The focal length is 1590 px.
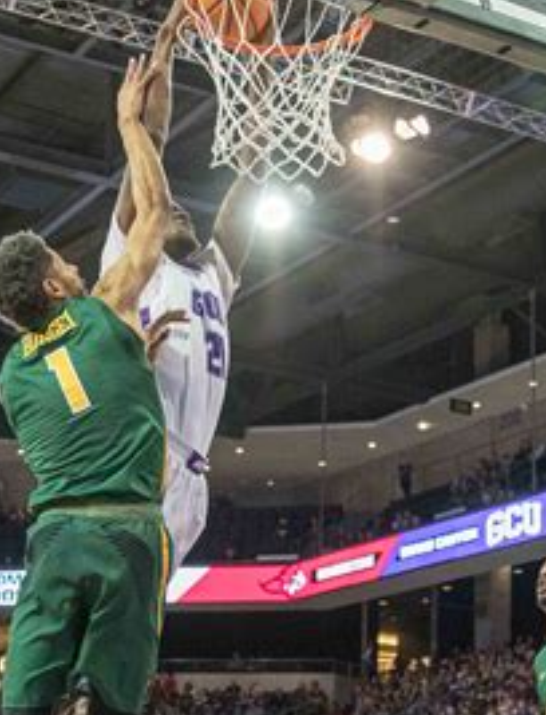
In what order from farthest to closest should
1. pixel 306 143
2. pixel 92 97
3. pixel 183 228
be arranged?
pixel 92 97, pixel 306 143, pixel 183 228

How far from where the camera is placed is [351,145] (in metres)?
19.2

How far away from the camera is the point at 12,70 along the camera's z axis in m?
20.4

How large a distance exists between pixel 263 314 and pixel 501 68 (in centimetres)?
1048

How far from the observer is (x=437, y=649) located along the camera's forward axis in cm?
3186

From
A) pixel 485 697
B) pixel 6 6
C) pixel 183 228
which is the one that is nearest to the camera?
pixel 183 228

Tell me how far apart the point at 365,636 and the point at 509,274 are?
12338 millimetres

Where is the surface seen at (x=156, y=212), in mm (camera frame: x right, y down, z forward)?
(-332, -410, 4632)

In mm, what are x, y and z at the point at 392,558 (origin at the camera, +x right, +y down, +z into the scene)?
(2035, 3422, 26953)

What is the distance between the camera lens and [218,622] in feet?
117

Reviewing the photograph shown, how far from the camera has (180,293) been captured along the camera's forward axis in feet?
17.4

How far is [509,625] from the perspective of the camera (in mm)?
30370

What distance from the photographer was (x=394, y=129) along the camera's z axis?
1903cm

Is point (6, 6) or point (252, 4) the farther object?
point (6, 6)

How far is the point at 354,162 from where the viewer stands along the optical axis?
20381 millimetres

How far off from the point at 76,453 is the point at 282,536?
27.9 m

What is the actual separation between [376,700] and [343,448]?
661 centimetres

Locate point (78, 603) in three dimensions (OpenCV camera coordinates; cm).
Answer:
(-49, 62, 399)

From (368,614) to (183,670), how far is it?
419 cm

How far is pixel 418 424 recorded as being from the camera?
32506 millimetres

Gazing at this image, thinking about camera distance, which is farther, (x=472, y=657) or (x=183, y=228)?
(x=472, y=657)

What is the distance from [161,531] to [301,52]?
509 centimetres
